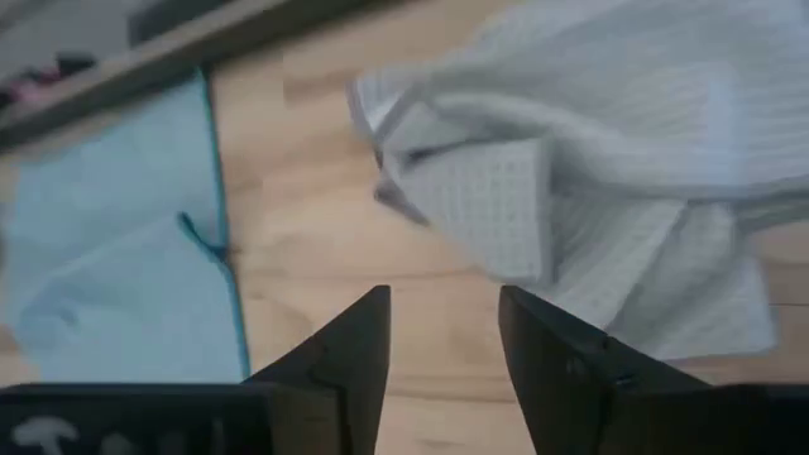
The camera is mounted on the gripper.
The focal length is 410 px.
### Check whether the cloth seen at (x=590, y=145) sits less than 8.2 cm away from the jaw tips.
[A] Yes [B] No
B

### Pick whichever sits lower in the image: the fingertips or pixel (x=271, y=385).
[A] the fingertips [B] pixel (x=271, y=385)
B

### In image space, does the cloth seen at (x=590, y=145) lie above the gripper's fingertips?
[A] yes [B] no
A

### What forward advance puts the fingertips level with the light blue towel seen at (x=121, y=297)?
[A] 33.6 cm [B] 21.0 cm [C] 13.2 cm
B

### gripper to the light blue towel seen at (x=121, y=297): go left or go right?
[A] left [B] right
A

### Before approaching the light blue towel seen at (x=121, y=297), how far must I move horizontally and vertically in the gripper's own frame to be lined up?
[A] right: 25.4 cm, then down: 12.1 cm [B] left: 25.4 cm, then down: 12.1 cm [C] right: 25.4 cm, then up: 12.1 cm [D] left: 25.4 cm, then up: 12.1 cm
B

